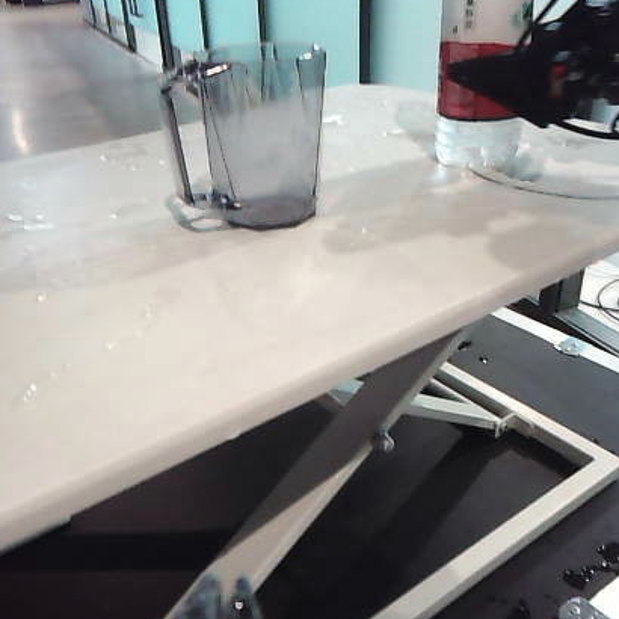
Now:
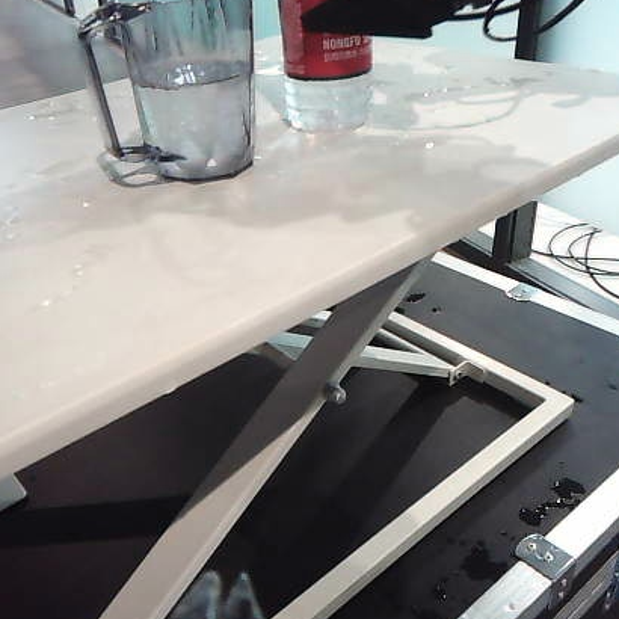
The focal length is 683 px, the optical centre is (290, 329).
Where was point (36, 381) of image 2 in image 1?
[109, 420]
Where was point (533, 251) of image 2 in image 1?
[581, 302]
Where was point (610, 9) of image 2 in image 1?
out of view
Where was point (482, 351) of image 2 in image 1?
[529, 404]
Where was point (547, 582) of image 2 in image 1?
out of view
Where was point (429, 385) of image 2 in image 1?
[474, 436]
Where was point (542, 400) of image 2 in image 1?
[591, 459]
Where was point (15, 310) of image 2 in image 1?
[89, 348]
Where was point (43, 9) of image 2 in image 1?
[106, 45]
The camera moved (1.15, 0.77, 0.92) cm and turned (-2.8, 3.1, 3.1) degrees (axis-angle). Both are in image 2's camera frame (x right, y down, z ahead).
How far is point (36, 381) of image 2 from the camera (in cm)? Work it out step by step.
Same point in image 1: (109, 420)
Lens distortion: small
With the camera's turn undone = (109, 420) rotated by (2.8, -3.1, -3.1) degrees = (74, 398)
Parallax in x = 74 - 36 = 38 px
Pixels from centre = 74 - 290 = -216 px
Depth = (focal length * move right - pixels from centre * move ahead) / parallax = (683 * 1.15 - (-216) * 0.92) / 38 = (785.45 - (-198.72)) / 38 = 984.17 / 38 = 25.9 cm
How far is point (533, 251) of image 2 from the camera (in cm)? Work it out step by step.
Same point in image 1: (581, 302)
Lens distortion: small
With the camera's turn undone = (581, 302) rotated by (2.8, -3.1, -3.1) degrees = (537, 255)
Parallax in x = 537 - 533 = 4 px, too small to triangulate
Estimated depth ≈ 183.6 cm
